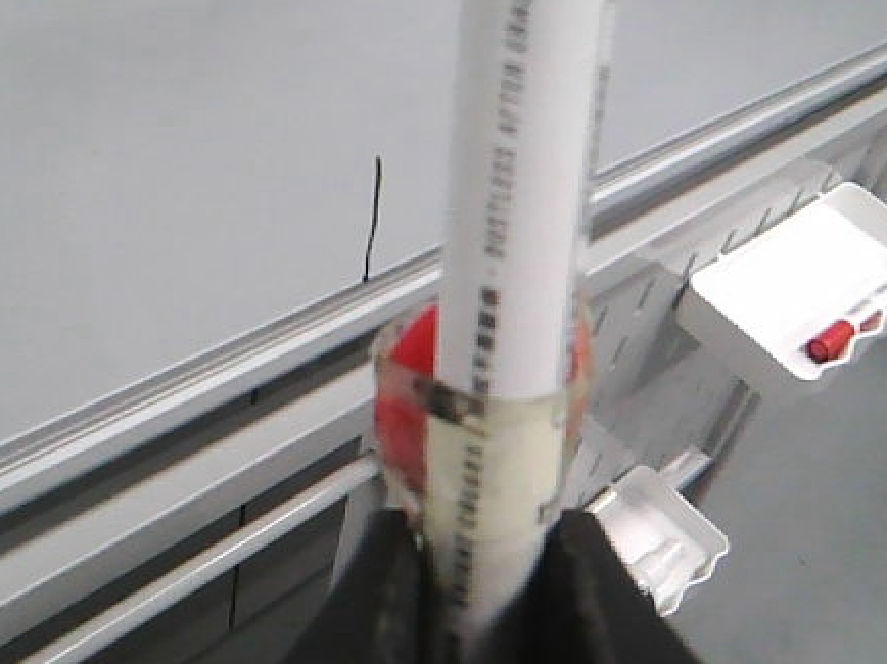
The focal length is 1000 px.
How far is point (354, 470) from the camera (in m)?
0.389
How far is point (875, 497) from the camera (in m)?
1.488
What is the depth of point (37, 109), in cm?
18.6
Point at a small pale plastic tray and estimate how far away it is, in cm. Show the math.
Position in the image: (767, 297)
Edge pixels: (769, 231), (864, 348)
Apparent span = √((864 − 769)² + (348 − 231)²) = 151 px
Physical span ≈ 9.2 cm
Depth = focal length × physical span ÷ apparent span = 1000 × 9.2 ÷ 151 = 60.9 cm
